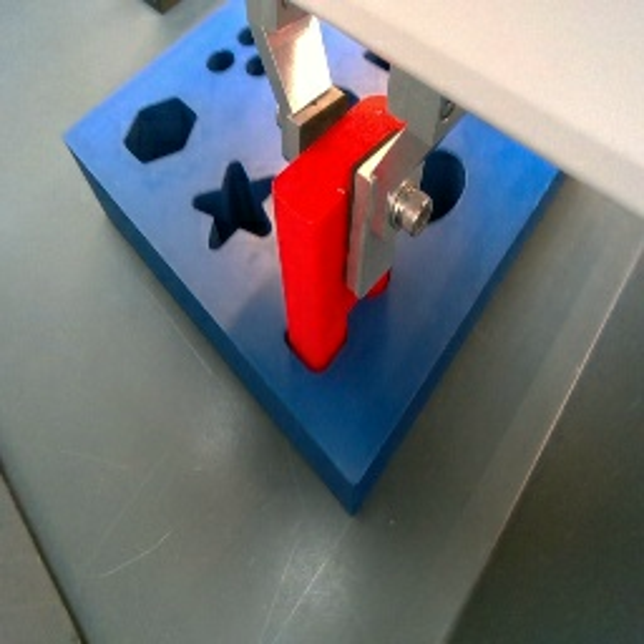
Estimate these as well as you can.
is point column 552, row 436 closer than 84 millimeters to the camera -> no
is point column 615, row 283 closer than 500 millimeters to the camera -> yes
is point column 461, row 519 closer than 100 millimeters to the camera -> no
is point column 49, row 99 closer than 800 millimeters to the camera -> yes
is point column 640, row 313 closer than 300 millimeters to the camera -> yes
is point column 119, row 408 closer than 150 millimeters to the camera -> no
